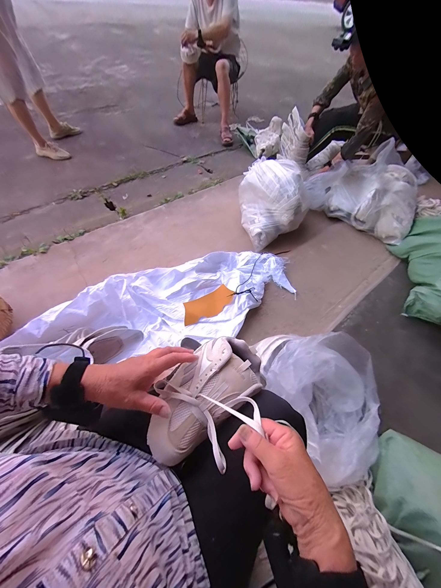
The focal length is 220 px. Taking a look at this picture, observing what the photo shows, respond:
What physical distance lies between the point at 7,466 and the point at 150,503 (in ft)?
0.567

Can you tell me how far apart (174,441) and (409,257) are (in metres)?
1.295

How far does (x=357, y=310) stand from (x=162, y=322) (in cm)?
85.0

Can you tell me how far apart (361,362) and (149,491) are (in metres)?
0.725

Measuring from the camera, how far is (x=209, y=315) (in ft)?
2.932

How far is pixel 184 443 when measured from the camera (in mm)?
328

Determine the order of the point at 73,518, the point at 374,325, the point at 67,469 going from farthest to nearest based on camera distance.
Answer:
the point at 374,325, the point at 67,469, the point at 73,518

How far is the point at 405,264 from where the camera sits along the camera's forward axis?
1165 millimetres

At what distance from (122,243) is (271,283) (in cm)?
79.1

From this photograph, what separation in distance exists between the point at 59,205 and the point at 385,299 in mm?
1876

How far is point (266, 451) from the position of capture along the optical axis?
0.248 m

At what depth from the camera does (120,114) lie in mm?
2053

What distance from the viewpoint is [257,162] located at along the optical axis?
4.101 feet

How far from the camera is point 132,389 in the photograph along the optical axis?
304 mm

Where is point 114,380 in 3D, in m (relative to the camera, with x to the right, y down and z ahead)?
(-0.145, 0.118, 0.298)

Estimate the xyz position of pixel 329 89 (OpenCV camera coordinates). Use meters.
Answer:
(0.661, -1.236, 1.316)

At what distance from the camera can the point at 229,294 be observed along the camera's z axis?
91.0cm

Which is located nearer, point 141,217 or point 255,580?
point 255,580

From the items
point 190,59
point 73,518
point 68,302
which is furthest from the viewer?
point 190,59

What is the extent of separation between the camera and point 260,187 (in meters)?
1.154

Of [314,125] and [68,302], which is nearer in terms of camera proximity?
[68,302]

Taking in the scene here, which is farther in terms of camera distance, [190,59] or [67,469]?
[190,59]

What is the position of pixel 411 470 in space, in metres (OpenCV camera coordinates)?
(0.444, 0.410, 0.507)
